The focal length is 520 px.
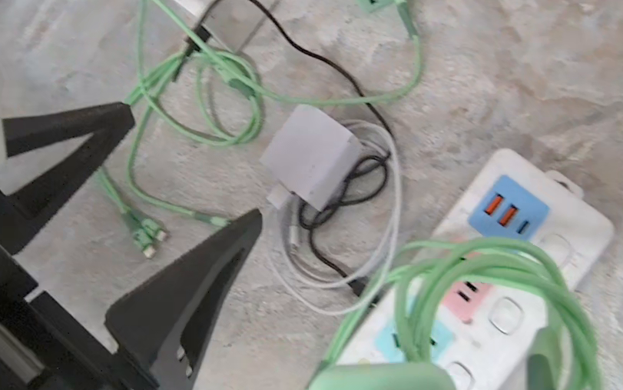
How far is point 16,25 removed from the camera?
544 mm

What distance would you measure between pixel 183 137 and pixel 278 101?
0.269ft

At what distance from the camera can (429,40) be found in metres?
0.36

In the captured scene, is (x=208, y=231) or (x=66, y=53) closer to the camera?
(x=208, y=231)

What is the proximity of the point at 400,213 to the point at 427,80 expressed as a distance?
0.09 m

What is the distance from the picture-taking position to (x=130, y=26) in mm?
484

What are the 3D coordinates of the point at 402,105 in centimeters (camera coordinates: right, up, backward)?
(6.6, 5.7, -35.6)

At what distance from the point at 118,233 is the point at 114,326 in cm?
26.6

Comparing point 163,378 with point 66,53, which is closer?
point 163,378

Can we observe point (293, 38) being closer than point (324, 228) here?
No

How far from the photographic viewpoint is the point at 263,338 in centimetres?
35.1

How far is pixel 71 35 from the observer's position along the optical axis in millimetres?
509

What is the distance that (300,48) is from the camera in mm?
385

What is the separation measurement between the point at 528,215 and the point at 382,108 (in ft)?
0.43

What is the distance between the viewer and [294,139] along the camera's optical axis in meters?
0.35

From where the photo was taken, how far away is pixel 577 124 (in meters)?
0.30

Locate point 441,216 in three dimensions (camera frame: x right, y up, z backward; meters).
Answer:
(0.085, -0.014, -0.323)

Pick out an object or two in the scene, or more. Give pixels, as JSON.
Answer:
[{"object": "power strip", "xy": [520, 223]}]
